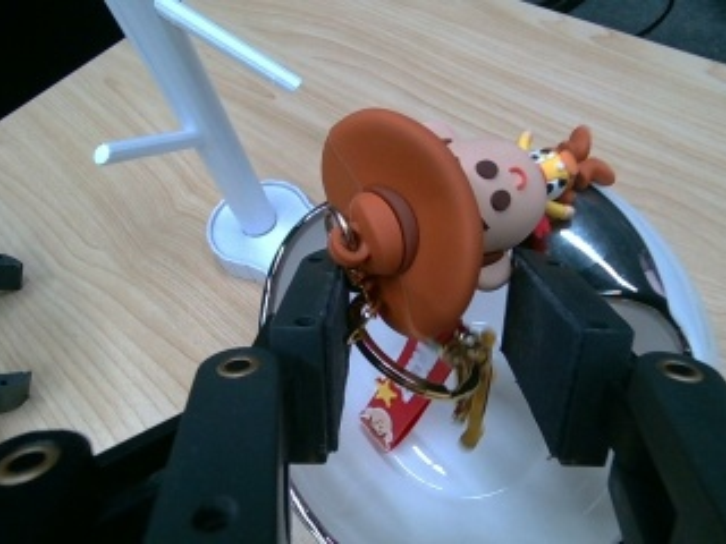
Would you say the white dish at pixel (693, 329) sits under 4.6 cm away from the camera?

no

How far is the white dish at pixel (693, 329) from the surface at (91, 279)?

I get 29.8 cm.

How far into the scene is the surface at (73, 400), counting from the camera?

The depth is 25.4 cm.

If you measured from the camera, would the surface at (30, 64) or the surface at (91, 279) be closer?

The surface at (91, 279), it seems.

